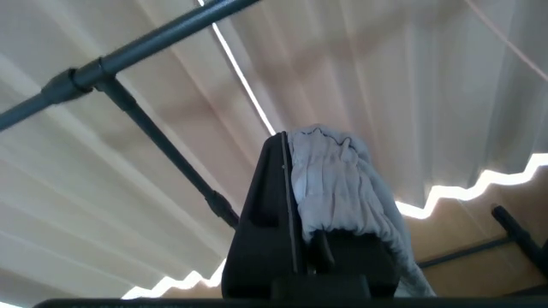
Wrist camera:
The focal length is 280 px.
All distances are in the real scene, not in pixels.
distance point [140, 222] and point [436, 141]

102.3cm

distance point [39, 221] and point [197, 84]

74.6cm

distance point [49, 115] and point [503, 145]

133.3cm

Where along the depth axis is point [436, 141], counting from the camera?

87.4cm

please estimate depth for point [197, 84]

64.3cm

